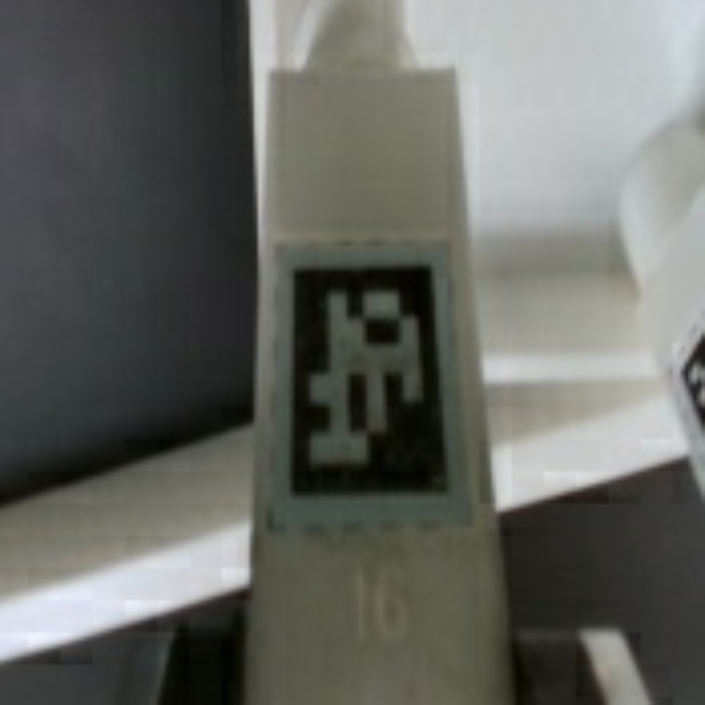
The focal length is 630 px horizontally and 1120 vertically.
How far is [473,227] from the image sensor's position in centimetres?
22.5

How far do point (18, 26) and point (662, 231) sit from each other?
0.198 meters

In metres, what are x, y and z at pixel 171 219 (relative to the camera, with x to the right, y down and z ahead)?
(-0.062, -0.025, 0.213)

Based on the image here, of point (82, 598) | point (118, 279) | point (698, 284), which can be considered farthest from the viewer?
point (82, 598)

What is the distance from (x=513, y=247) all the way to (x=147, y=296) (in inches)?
5.18

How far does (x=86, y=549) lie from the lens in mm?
243

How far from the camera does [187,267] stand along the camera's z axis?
222 mm

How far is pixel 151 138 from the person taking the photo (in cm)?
20.1

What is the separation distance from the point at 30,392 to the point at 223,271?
81 millimetres

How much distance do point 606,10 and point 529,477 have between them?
94 millimetres

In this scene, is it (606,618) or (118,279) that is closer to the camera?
(118,279)

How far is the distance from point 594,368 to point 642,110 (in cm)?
5.1

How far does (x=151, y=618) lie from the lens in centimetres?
24.9

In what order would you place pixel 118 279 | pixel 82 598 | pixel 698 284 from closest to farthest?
pixel 698 284, pixel 118 279, pixel 82 598

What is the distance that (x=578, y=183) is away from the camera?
0.726 ft

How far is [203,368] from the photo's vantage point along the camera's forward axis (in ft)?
0.787

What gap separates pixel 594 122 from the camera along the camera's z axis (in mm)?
213

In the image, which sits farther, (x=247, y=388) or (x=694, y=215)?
(x=247, y=388)

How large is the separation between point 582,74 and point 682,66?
3.3 cm

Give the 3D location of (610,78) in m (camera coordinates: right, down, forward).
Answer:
(0.082, -0.049, 0.207)

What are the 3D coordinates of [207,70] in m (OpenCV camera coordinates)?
(-0.045, -0.049, 0.194)

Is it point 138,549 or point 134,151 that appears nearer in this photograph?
point 134,151

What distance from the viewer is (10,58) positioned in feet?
0.612
